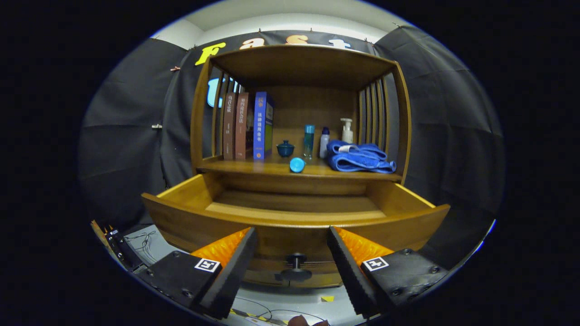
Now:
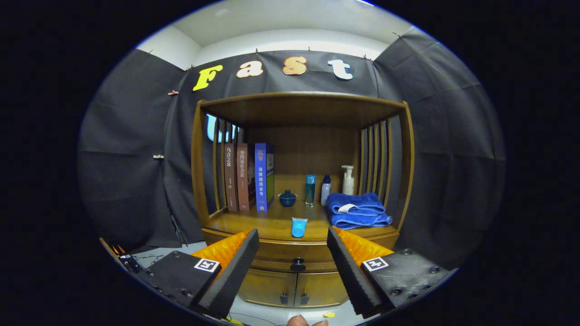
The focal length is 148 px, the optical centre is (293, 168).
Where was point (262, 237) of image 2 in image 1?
[258, 173]
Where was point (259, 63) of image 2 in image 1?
[261, 40]
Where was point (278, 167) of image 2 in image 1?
[277, 121]
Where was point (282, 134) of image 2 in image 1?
[283, 92]
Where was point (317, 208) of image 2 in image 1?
[316, 159]
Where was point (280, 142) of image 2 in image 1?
[280, 99]
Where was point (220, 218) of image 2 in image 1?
[214, 163]
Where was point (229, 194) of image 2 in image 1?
[226, 141]
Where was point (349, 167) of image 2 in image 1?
[347, 120]
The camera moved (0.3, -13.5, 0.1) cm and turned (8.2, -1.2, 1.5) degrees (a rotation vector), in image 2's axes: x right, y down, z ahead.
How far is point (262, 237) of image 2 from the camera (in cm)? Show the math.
Match in image 1: (258, 173)
Lens distortion: too large to triangulate
Estimated depth ~ 32.0 cm
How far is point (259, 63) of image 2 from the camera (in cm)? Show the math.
Match in image 1: (261, 40)
Lens distortion: too large to triangulate
Estimated depth ~ 91.2 cm
